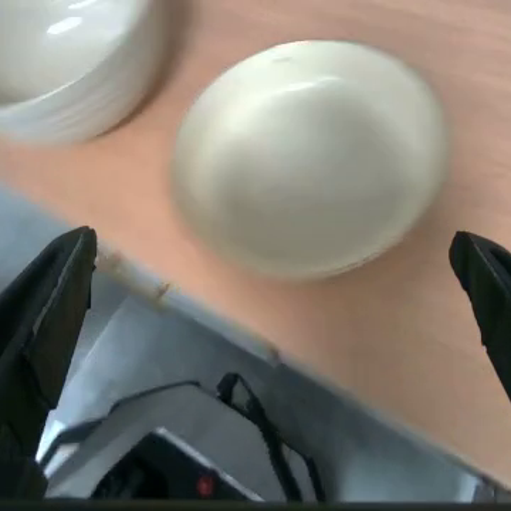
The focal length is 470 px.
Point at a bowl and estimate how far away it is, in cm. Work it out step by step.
Position in the image: (308, 158)
Edge pixels: (172, 160), (446, 160)
Apparent span = 446 − 172 = 274 px
Physical span ≈ 15.8 cm
Depth = focal length × physical span ÷ apparent span = 470 × 15.8 ÷ 274 = 27.1 cm
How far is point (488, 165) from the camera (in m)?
0.26
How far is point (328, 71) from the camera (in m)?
0.29
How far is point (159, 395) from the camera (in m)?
1.04
